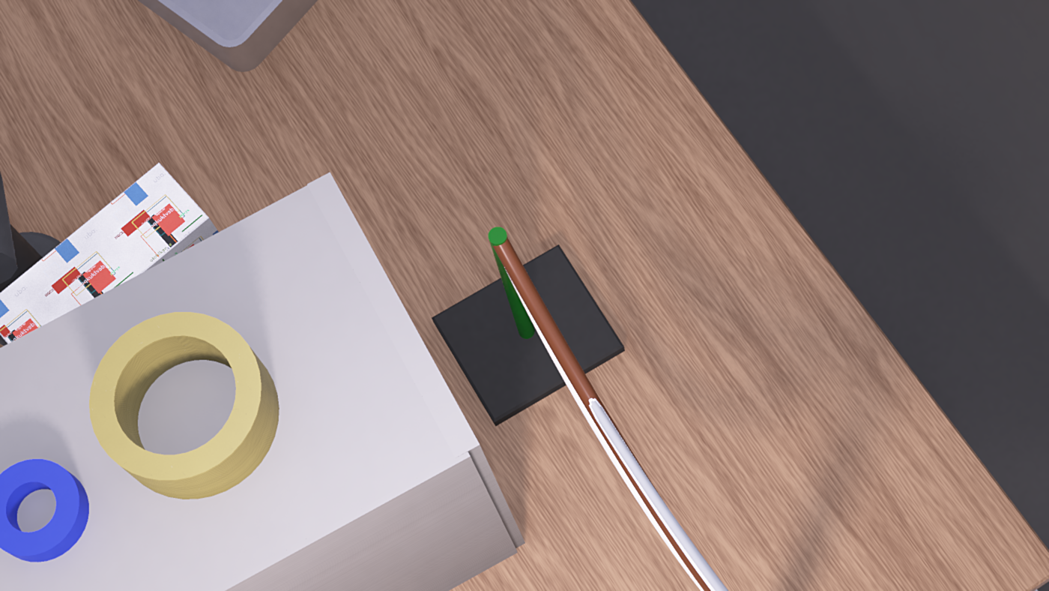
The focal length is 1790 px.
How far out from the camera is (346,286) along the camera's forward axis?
3.797 feet

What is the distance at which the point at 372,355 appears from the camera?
1139 mm

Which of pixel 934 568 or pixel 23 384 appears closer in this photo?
pixel 23 384

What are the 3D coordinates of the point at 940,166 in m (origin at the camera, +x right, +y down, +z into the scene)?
(0.381, -0.118, 1.638)

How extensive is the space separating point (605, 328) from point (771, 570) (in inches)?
8.95

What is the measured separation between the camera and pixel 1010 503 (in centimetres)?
134.6

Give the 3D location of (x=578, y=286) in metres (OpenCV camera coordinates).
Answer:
(0.043, -0.007, 1.426)

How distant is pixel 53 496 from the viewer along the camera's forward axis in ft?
3.701

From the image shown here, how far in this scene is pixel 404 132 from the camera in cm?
150.6

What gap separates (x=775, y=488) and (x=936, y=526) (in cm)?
12.2

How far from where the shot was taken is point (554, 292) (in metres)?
1.426

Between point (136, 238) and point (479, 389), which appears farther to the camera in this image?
point (479, 389)

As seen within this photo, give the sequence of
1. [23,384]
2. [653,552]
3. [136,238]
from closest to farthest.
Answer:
1. [23,384]
2. [136,238]
3. [653,552]

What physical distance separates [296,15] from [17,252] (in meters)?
0.328

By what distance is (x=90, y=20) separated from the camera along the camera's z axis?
5.167 ft

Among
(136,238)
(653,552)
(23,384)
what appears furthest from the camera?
(653,552)

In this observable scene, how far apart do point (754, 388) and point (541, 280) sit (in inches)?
7.43

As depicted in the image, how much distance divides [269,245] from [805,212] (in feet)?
3.531

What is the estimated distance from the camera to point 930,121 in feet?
5.244

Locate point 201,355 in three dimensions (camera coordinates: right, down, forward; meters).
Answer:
(-0.206, 0.038, 1.142)

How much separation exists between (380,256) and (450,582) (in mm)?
282

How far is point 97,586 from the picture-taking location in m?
1.105
